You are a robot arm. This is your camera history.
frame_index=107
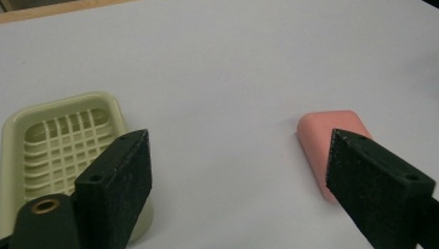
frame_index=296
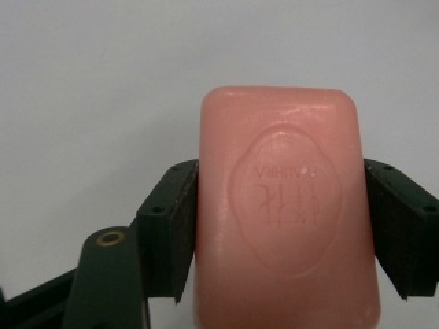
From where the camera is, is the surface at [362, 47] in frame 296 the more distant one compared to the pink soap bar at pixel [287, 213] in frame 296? Yes
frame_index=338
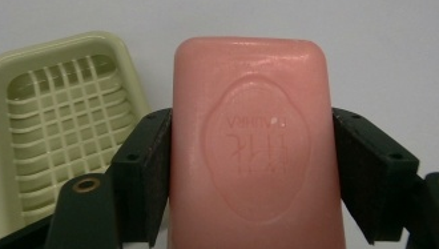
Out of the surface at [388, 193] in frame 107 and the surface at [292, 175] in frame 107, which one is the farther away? surface at [292, 175] in frame 107
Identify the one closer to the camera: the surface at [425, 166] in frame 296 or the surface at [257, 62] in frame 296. surface at [425, 166] in frame 296
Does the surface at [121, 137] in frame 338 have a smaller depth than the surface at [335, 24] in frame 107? Yes
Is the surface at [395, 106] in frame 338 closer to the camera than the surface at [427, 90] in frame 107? Yes
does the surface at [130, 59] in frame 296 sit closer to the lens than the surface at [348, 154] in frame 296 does No
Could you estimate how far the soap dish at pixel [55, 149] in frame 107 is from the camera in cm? 20.0
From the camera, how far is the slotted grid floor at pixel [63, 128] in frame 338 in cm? 17.0
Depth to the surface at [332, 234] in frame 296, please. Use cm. 7.9
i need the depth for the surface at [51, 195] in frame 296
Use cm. 16.3
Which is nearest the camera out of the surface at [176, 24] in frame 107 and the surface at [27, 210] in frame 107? surface at [27, 210] in frame 107
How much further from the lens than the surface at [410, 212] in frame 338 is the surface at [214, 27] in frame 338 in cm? 16.2
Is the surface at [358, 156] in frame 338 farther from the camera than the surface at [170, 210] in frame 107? No
